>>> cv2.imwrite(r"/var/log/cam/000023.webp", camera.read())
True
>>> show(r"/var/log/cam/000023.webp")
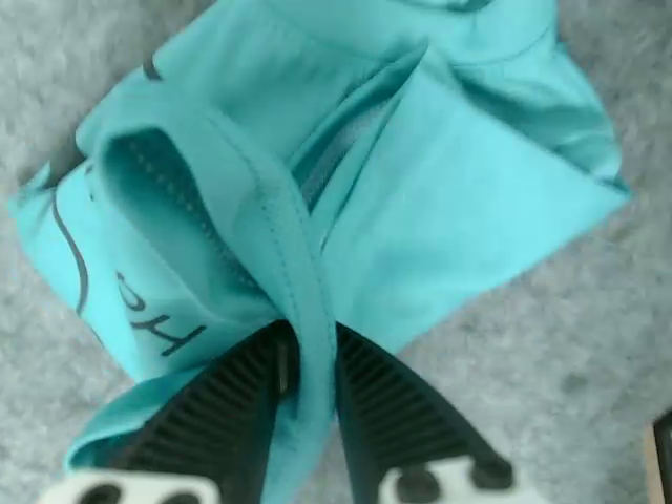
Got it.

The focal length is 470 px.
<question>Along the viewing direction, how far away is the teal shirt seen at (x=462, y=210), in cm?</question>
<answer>15</answer>
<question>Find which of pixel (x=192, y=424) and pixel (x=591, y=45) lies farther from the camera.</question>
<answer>pixel (x=591, y=45)</answer>
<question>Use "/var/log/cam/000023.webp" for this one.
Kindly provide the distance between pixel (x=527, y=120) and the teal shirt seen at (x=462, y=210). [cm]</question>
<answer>4</answer>
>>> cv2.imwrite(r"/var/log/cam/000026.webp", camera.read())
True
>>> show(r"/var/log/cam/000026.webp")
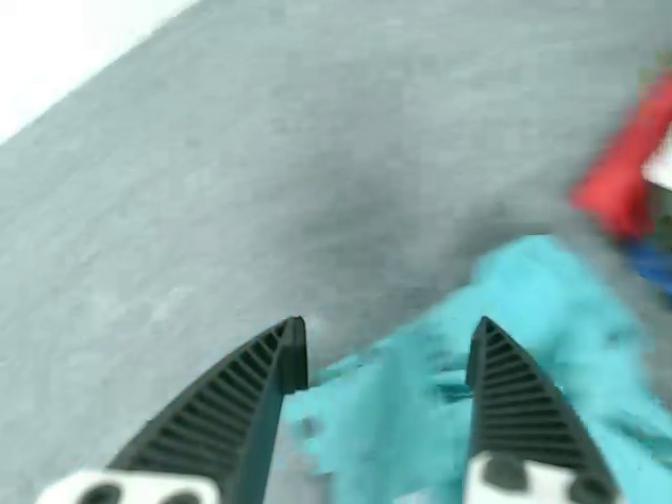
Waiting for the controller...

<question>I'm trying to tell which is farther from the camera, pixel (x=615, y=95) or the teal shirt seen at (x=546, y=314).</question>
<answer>pixel (x=615, y=95)</answer>
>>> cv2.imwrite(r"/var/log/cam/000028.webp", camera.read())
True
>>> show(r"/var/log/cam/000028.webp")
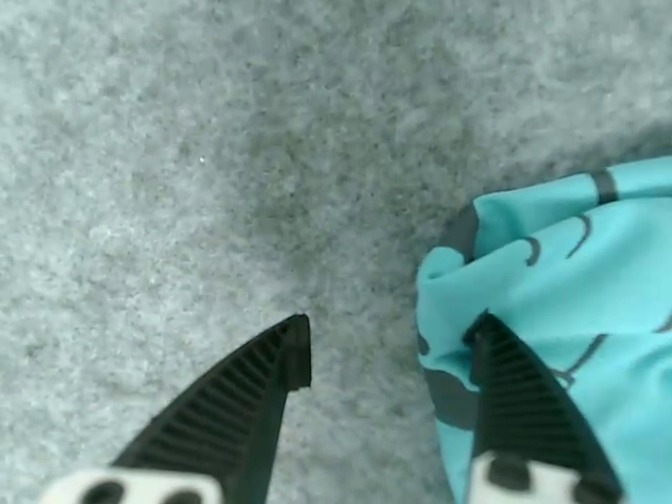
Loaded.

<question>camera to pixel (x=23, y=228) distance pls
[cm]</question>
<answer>14</answer>
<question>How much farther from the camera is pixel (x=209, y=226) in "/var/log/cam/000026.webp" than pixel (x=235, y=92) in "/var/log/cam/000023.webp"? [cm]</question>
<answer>13</answer>
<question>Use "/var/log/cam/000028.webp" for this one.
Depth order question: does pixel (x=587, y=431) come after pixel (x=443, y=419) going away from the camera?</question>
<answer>No</answer>
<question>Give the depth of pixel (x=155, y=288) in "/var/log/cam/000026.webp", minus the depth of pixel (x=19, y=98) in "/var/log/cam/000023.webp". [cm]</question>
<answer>11</answer>
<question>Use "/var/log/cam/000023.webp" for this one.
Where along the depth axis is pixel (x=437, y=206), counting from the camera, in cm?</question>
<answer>15</answer>
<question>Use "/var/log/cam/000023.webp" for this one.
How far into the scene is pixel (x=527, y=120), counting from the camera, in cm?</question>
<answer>15</answer>
